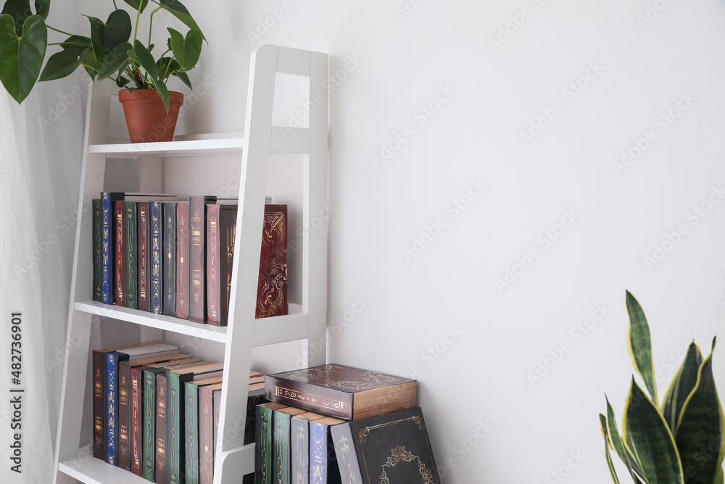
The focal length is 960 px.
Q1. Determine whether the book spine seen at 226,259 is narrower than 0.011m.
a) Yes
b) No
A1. b

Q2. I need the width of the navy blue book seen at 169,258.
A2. 0.02m

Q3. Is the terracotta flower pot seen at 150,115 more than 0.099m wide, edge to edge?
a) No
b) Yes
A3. b

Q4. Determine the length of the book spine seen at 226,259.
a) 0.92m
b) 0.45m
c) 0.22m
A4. c

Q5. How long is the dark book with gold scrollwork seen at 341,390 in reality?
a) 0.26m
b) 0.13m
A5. a

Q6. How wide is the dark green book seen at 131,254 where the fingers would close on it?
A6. 0.02m

